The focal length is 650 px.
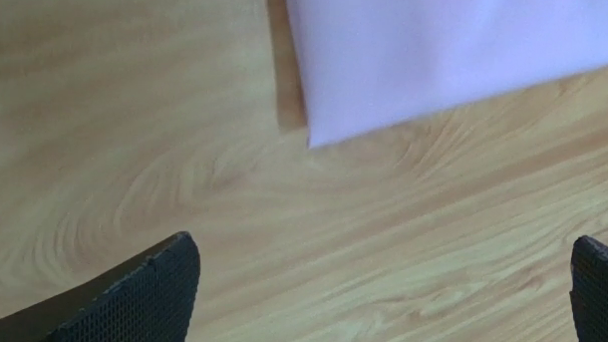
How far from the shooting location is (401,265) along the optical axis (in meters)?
0.290

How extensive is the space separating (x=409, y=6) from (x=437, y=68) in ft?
0.086

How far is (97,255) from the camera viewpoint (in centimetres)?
23.6

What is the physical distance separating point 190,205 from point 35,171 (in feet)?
0.171

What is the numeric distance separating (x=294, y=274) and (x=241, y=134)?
0.216 ft

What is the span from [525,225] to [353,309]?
0.321 feet

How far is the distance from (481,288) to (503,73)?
0.117 meters

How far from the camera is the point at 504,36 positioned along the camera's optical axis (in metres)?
0.247

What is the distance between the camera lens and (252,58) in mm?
233

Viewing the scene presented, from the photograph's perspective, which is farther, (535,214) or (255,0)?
(535,214)

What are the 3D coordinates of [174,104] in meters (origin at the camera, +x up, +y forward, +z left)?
(0.023, 0.229, 0.043)

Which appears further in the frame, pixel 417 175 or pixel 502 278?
pixel 502 278

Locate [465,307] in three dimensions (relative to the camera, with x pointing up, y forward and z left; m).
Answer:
(-0.068, 0.314, -0.081)

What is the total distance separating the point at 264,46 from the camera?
0.766ft

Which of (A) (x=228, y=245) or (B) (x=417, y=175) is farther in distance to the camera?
(B) (x=417, y=175)

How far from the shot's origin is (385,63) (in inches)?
9.17

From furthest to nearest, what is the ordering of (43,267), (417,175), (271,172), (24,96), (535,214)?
(535,214) > (417,175) > (271,172) > (43,267) > (24,96)

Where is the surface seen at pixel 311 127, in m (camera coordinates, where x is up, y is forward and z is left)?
(0.016, 0.232, -0.003)

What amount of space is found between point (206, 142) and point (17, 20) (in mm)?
70

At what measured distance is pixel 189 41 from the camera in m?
0.223

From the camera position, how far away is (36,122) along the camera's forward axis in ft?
0.704

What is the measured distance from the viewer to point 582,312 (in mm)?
132

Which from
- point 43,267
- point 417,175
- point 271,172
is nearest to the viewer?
point 43,267
